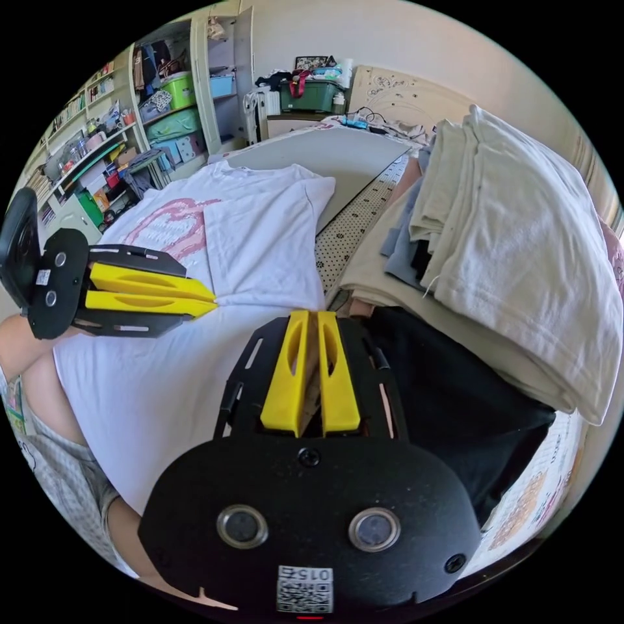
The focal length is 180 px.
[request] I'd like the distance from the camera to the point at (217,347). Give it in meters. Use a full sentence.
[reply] Along the camera's viewing axis, the point at (217,347) is 0.350 m out.
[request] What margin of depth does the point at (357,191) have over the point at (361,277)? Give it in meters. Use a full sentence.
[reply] In this image, the point at (357,191) is behind the point at (361,277) by roughly 0.281 m.
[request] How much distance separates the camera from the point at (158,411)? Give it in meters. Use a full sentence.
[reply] Measured from the camera, the point at (158,411) is 0.281 m away.
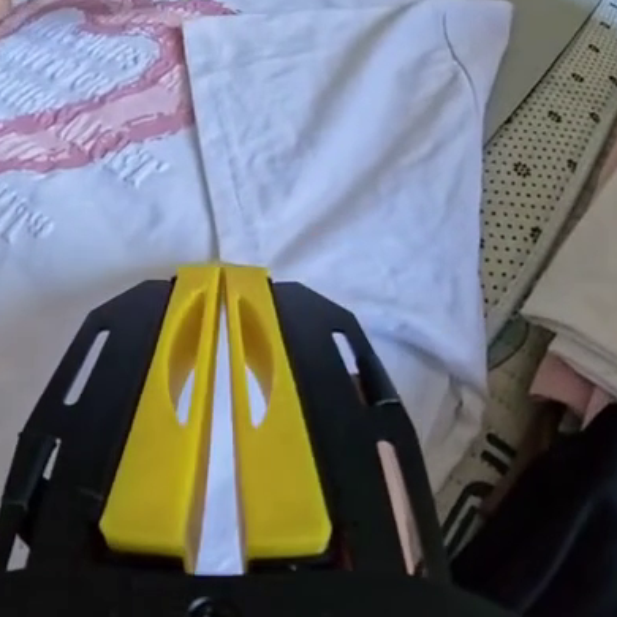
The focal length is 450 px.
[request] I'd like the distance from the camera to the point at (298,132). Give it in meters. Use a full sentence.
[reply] Along the camera's viewing axis, the point at (298,132) is 0.484 m out.
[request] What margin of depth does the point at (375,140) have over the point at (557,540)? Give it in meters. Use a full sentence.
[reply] In this image, the point at (375,140) is behind the point at (557,540) by roughly 0.223 m.
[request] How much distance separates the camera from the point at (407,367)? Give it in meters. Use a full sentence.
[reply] Measured from the camera, the point at (407,367) is 0.393 m away.
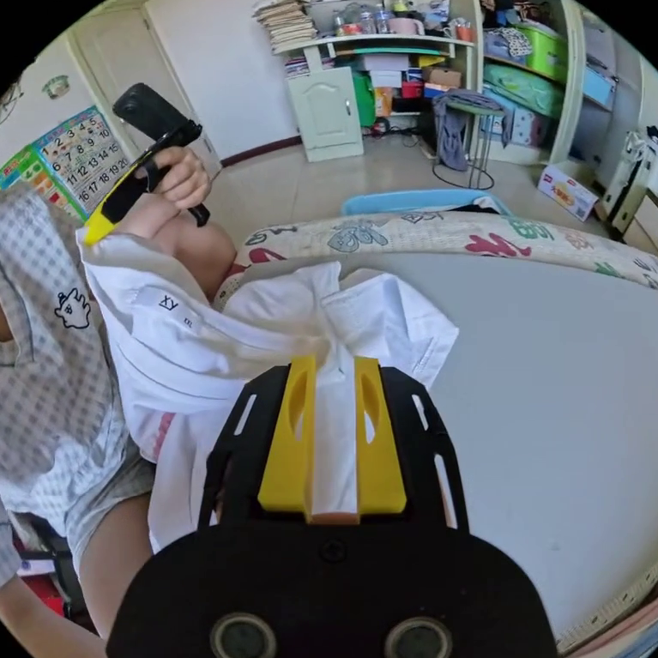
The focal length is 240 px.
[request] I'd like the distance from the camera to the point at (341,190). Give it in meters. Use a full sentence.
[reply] Along the camera's viewing axis, the point at (341,190) is 2.807 m out.
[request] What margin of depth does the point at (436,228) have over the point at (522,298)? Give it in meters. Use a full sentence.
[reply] In this image, the point at (436,228) is behind the point at (522,298) by roughly 0.171 m.
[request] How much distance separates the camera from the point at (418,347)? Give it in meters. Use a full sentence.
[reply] Measured from the camera, the point at (418,347) is 0.501 m away.
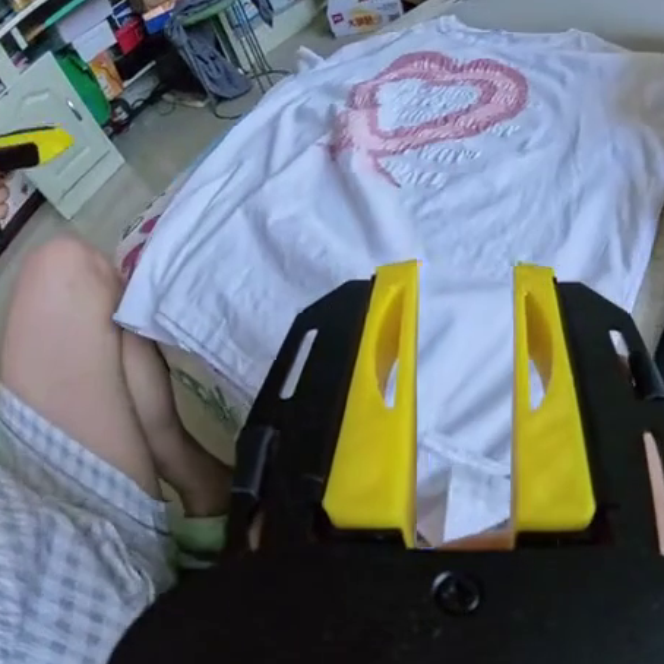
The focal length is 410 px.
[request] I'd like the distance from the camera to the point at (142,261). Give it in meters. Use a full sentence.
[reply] Along the camera's viewing axis, the point at (142,261) is 1.064 m out.
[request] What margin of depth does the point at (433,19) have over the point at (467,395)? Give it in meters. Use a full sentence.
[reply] In this image, the point at (433,19) is behind the point at (467,395) by roughly 0.676 m.
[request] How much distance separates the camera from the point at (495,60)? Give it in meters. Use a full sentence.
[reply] Measured from the camera, the point at (495,60) is 1.053 m away.
